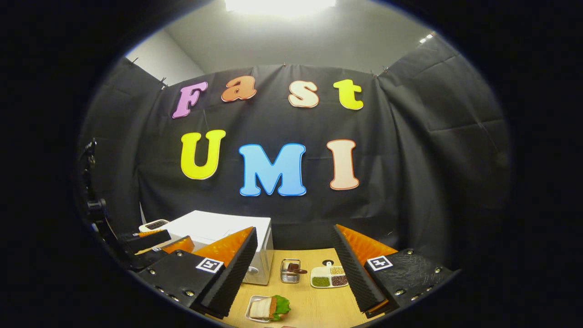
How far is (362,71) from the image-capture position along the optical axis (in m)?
0.855

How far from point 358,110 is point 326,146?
1.202 feet

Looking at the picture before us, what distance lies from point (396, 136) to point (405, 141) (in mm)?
93

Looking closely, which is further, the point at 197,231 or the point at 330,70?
the point at 330,70

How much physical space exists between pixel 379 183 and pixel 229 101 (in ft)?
3.339

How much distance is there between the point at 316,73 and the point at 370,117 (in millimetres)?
499

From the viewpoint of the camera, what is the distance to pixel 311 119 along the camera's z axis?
758mm

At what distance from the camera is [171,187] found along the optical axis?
653 mm

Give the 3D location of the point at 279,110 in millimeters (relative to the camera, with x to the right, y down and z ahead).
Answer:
(-75, -352, 746)

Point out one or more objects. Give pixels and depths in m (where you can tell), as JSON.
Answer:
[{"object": "small wire basket", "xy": [290, 271]}, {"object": "table", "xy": [314, 305]}, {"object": "microwave", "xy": [218, 234], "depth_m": 0.400}]

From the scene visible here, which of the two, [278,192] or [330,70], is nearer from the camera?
[278,192]

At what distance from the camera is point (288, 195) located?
71.6 cm

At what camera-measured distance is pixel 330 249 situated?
0.629m

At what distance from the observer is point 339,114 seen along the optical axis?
0.772 meters

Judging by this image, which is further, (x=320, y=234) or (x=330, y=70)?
(x=330, y=70)

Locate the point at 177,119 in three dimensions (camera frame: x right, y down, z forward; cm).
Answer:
(-76.7, -36.0, 68.4)

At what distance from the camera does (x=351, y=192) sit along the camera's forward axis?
2.383ft

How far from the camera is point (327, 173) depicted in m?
0.735
